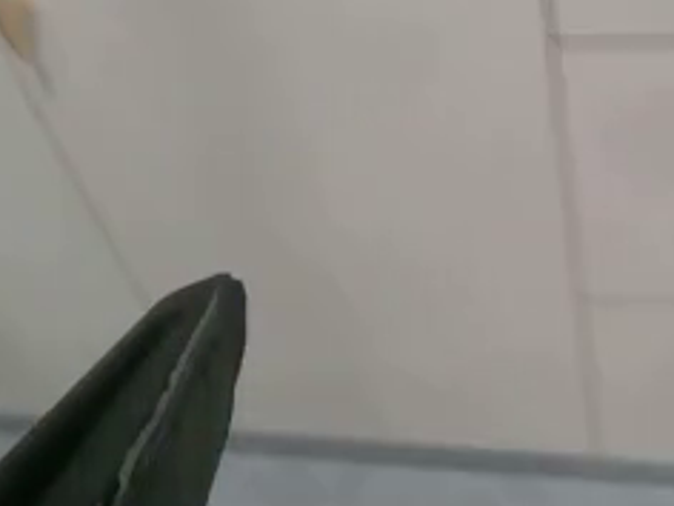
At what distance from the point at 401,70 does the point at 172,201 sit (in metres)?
0.244

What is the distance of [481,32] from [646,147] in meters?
0.140

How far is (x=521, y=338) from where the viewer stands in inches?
30.36

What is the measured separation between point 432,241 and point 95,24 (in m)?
0.273

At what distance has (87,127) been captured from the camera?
75.2 cm

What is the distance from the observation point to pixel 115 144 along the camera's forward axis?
75.5 centimetres

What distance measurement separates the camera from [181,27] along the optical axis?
25.96 inches

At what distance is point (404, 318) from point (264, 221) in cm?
14.0

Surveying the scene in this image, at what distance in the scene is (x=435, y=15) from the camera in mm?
585

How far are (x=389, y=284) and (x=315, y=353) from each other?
13.1cm

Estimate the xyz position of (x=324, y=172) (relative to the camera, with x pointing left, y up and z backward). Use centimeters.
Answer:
(0.6, 5.8, -70.6)

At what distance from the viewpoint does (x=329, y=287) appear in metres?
0.794

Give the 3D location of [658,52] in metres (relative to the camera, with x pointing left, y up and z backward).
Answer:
(-0.200, 0.126, -0.567)

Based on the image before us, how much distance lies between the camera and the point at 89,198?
0.808m

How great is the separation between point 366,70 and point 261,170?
0.438 feet

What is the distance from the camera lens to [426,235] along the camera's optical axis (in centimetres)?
72.0

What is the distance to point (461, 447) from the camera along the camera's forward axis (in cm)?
94.5

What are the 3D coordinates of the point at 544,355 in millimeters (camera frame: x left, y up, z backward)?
(-177, -88, -779)
